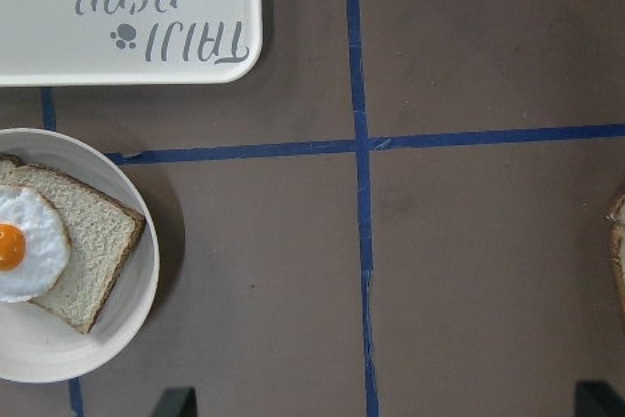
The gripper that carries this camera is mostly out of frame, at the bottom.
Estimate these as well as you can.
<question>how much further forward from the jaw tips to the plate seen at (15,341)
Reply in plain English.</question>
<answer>0.326 m from the fingertips.</answer>
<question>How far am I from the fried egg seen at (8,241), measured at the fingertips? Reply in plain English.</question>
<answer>It's 0.395 m.</answer>
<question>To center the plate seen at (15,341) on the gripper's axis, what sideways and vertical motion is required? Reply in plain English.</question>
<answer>It's 0.271 m to the left and 0.114 m down.</answer>
